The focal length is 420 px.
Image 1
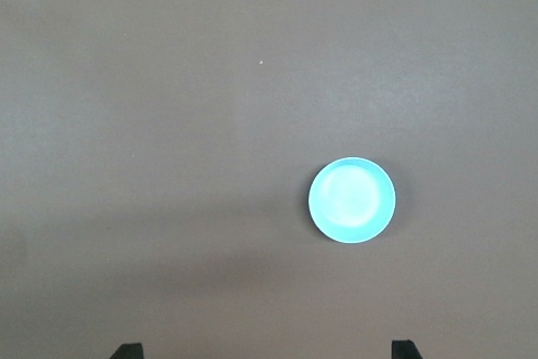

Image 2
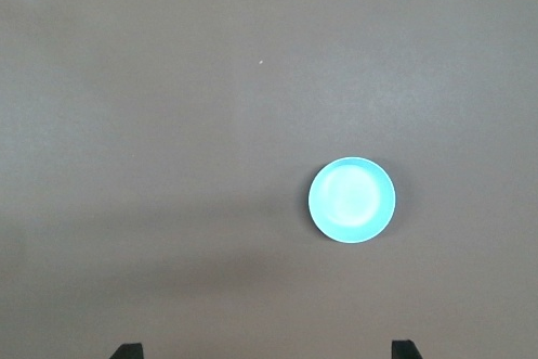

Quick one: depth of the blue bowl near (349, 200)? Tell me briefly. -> Maybe 61.1 cm.
